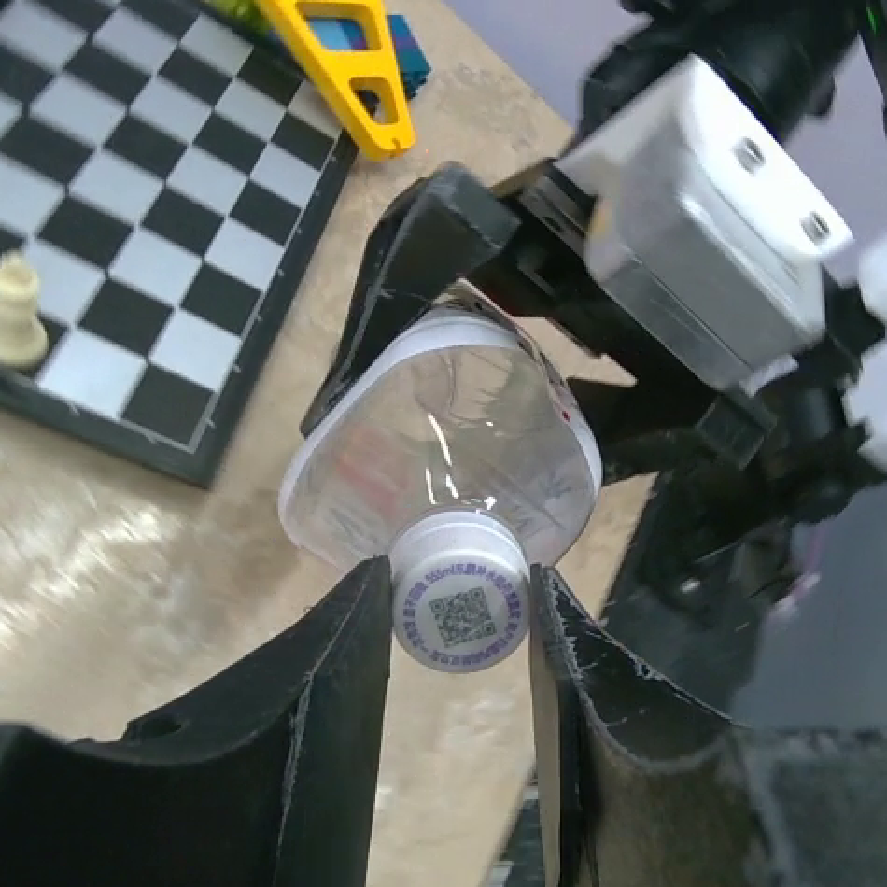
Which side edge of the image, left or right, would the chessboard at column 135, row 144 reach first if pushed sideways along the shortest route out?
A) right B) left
B
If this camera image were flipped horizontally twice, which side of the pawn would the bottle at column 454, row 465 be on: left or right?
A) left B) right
B
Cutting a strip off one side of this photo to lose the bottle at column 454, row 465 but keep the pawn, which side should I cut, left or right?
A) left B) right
B
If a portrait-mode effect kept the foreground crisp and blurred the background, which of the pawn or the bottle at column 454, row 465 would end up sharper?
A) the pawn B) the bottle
B
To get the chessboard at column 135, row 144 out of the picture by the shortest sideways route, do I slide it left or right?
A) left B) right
A
